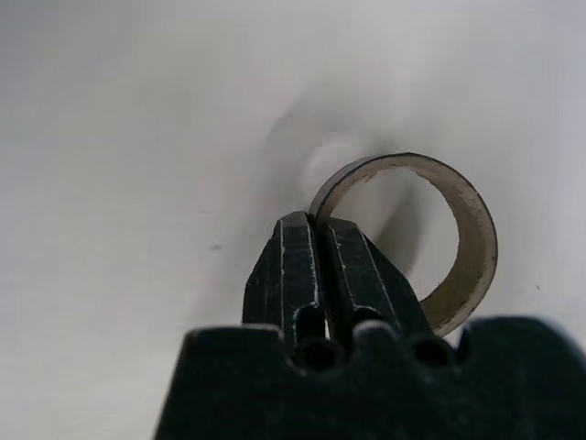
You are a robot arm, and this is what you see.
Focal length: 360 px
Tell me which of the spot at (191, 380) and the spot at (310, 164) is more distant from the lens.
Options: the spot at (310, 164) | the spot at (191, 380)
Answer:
the spot at (310, 164)
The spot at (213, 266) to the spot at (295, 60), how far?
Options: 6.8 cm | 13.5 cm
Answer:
6.8 cm
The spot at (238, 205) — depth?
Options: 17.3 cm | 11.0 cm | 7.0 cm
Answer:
11.0 cm
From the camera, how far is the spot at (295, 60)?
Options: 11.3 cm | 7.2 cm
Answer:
11.3 cm
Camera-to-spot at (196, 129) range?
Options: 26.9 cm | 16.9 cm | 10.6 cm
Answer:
10.6 cm
